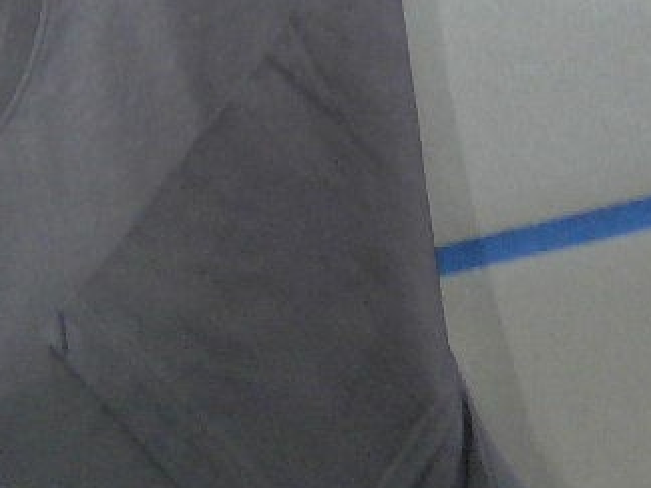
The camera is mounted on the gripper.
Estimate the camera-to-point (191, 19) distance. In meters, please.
0.341 m

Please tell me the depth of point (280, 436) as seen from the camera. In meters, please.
0.324 m

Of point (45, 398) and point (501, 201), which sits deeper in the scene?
Point (45, 398)

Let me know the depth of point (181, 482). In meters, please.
0.337 m

